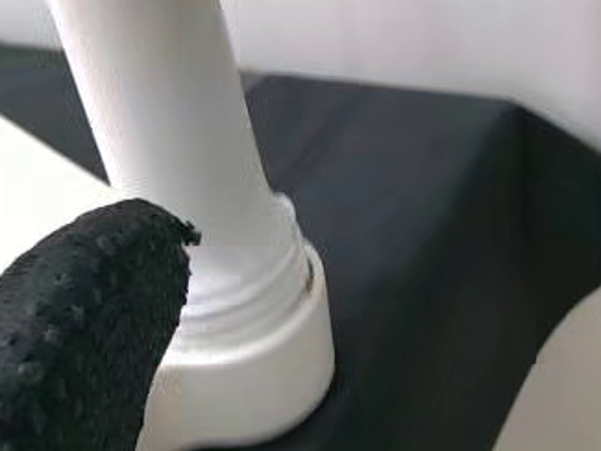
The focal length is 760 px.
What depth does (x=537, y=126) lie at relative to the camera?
0.382 m

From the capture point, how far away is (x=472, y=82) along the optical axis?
39.1cm

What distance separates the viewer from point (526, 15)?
35.5 centimetres

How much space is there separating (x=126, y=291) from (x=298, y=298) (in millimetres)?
148

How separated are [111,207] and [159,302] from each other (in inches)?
0.52

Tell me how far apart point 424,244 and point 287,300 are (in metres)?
0.105

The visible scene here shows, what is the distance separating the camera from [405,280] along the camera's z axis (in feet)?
0.983

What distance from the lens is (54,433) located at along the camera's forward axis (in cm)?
6.8

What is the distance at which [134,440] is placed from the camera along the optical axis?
0.279ft

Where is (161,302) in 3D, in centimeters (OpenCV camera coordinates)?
(-1.6, 0.9, 9.4)

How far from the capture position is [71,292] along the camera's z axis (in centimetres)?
7.6

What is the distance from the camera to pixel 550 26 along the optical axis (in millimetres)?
351

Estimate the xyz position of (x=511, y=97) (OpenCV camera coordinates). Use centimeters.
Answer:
(10.9, -6.6, 38.2)

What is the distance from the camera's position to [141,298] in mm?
88

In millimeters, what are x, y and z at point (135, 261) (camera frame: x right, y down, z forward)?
(-18, 4, 88)
